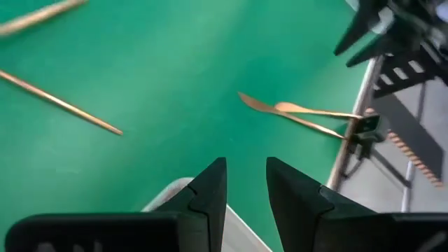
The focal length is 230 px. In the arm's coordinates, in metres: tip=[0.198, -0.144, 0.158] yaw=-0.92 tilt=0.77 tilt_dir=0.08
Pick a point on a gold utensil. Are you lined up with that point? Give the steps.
Gold utensil: at (255, 104)
Spot straight below the gripper: (165, 182)
Gap right in the image ≈ 0.124 m
Gap up in the image ≈ 0.117 m
Image right, in the arm's axes = (cos(yaw), sin(yaw)) = (cos(-0.92), sin(-0.92)) = (0.606, -0.796)
Image up, in the arm's axes = (-sin(yaw), cos(yaw)) = (0.796, 0.606)
Move = gap right · image right + gap up · image up = 0.124 · (0.606, -0.796) + 0.117 · (0.796, 0.606) = (0.168, -0.028) m
Target = tip + move = (0.198, -0.144) + (0.168, -0.028) = (0.366, -0.172) m
Length of the move = √(0.168² + (-0.028)²) = 0.170 m
Lined up (within 0.02 m)? 0.170 ≥ 0.02, so no
